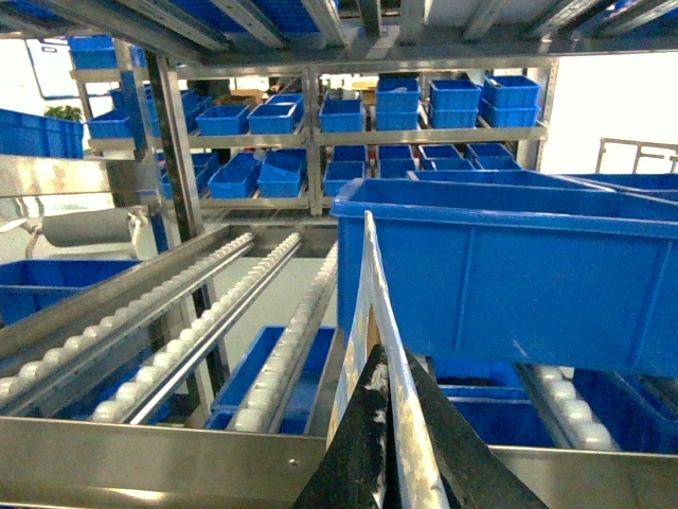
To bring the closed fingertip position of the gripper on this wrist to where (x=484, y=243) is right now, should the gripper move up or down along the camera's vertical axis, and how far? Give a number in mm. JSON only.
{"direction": "up", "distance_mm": 42}

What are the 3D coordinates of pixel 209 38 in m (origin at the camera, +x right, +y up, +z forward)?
(-0.313, 0.496, 0.943)

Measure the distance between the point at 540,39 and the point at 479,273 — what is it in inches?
32.07

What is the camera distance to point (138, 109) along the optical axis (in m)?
1.039

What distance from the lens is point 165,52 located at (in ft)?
2.982

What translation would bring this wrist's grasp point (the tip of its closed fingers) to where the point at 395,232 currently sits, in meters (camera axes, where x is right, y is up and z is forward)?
(0.041, 0.054, 0.361)

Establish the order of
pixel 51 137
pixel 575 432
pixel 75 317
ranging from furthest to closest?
1. pixel 51 137
2. pixel 75 317
3. pixel 575 432

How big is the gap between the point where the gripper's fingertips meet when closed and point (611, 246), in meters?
0.427

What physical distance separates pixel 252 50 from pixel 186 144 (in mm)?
287

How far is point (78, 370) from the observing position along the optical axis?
0.576m

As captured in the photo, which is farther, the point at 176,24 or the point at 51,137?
the point at 51,137

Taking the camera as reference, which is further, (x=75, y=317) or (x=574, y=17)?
(x=574, y=17)

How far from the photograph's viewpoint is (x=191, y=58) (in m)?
1.002

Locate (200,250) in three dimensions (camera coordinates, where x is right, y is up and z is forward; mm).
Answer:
(-382, 28, 1093)

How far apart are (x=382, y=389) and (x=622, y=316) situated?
48.2 centimetres

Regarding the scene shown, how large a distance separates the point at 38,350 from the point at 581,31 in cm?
123.7

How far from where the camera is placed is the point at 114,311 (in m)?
0.741

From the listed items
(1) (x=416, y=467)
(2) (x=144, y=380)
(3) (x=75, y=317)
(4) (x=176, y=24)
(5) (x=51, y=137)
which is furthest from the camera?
(5) (x=51, y=137)

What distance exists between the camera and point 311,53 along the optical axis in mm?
1050

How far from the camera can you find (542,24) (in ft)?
2.886

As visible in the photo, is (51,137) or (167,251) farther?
(51,137)

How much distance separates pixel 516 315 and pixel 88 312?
0.661 meters

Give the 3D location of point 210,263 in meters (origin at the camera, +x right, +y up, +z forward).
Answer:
(-0.330, -0.004, 1.009)

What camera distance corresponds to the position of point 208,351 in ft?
2.072

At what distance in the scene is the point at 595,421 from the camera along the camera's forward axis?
429mm

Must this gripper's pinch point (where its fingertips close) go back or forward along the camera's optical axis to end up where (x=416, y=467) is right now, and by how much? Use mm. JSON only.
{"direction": "back", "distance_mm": 36}

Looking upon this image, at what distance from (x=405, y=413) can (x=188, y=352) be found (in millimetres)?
573
